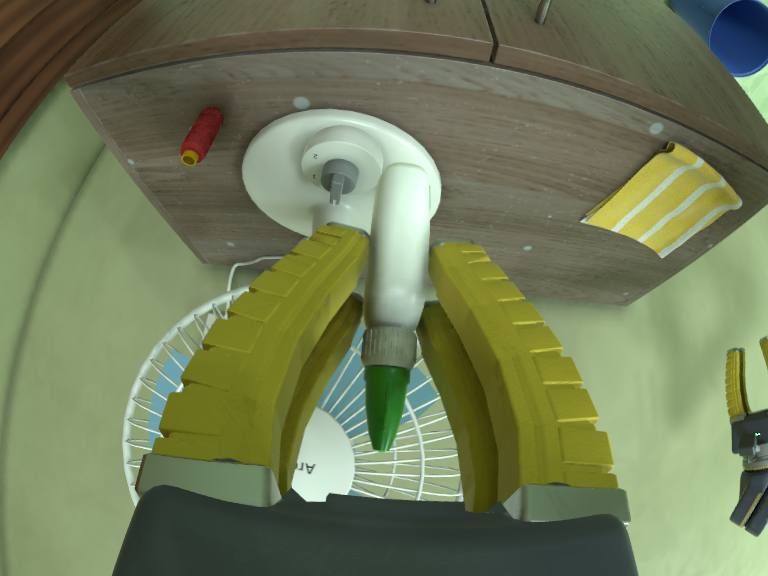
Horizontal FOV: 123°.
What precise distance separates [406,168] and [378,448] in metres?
0.107

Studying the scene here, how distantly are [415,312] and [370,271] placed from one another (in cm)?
2.2

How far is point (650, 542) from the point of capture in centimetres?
40.8

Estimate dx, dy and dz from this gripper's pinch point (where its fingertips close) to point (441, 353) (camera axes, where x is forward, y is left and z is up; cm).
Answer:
(-1.8, -1.7, -2.6)

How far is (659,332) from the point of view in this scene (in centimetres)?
57.0

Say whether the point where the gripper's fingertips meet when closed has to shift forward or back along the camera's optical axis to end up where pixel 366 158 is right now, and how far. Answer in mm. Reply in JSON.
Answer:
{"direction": "forward", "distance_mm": 129}

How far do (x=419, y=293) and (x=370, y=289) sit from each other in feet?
0.057

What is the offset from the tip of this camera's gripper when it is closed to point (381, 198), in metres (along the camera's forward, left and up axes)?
(-0.010, 0.005, 0.033)

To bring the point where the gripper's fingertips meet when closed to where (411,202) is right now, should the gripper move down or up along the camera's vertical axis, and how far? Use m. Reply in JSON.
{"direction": "up", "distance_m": 0.031}

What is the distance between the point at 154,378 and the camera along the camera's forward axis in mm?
519

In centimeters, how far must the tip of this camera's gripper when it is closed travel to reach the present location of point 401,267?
2.5

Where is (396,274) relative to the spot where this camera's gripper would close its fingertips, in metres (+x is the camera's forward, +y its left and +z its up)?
(-0.025, 0.000, 0.003)

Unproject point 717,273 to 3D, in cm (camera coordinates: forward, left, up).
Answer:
(63.1, -85.0, 3.7)

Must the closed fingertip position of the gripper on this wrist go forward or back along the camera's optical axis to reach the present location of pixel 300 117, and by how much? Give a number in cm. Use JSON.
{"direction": "forward", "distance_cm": 12.2}

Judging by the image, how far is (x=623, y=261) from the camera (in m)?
0.434

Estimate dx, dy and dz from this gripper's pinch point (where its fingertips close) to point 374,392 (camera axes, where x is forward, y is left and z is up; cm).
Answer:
(-2.3, 0.8, -3.9)

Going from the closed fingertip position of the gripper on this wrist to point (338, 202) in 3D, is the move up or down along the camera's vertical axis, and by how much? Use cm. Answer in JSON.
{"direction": "up", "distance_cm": 7.0}

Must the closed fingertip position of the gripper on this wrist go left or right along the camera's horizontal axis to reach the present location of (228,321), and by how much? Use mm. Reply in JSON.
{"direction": "left", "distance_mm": 43}

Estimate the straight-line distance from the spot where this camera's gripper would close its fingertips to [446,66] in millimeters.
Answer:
181

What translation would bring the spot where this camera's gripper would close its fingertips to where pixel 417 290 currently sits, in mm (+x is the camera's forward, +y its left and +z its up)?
(-23, -7, -2)
